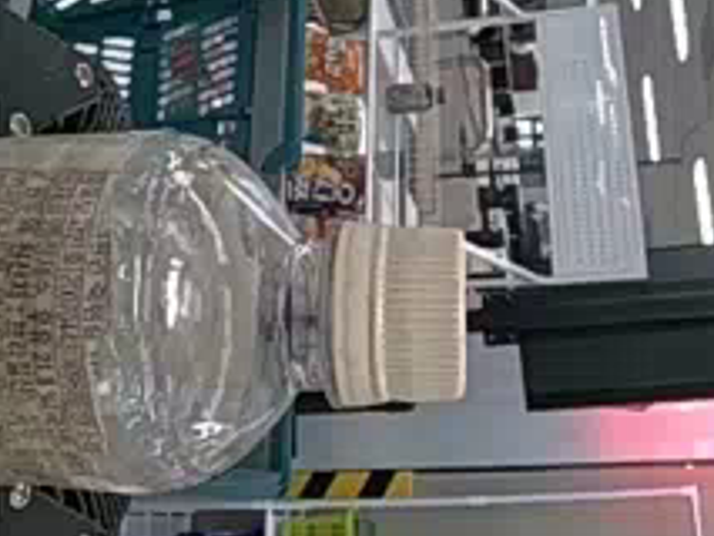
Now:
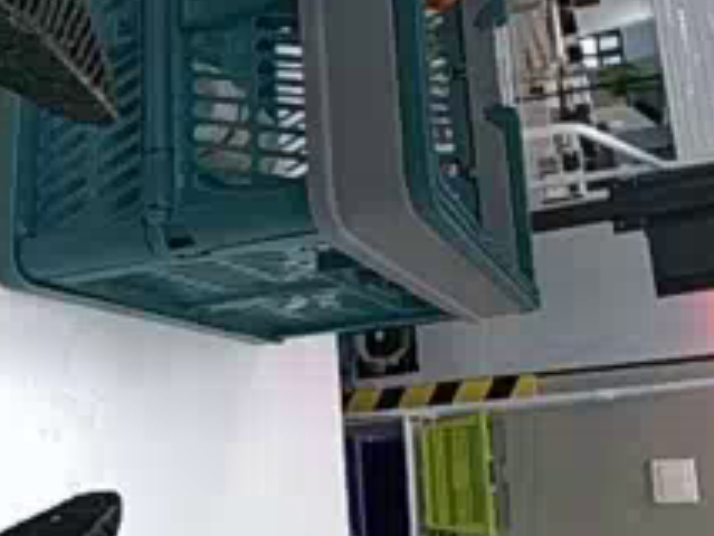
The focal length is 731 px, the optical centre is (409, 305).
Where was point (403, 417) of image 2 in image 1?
[267, 510]
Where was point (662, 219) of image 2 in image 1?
[531, 335]
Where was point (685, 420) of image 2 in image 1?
[558, 531]
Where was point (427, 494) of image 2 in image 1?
out of view
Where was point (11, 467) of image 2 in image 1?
out of view
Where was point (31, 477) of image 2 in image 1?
out of view
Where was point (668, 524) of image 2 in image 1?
out of view
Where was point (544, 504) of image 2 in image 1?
out of view
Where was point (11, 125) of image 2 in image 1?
out of view
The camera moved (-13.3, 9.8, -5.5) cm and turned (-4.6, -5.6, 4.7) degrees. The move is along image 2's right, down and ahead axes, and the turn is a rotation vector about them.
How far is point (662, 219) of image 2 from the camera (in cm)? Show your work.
In image 1: (531, 335)
Lens distortion: small
Corrected for the turn = (531, 335) rotated by (4.6, 5.6, -4.7) degrees = (606, 263)
Parallax in x = 606 - 662 = -56 px
Pixels from centre = 606 - 409 = 197 px
Depth = (focal length * move right - pixels from centre * move ahead) / parallax = (731 * (-13.3) - 197 * (-5.5)) / (-56) = (-9722.3 - (-1083.5)) / (-56) = -8638.8 / (-56) = 154.3 cm
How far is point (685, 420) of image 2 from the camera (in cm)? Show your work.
In image 1: (558, 531)
Lens distortion: small
Corrected for the turn = (558, 531) rotated by (4.6, 5.6, -4.7) degrees = (646, 457)
Parallax in x = 646 - 685 = -39 px
Pixels from centre = 646 - 409 = 237 px
Depth = (focal length * move right - pixels from centre * move ahead) / parallax = (731 * (-13.3) - 237 * (-5.5)) / (-39) = (-9722.3 - (-1303.5)) / (-39) = -8418.8 / (-39) = 215.9 cm
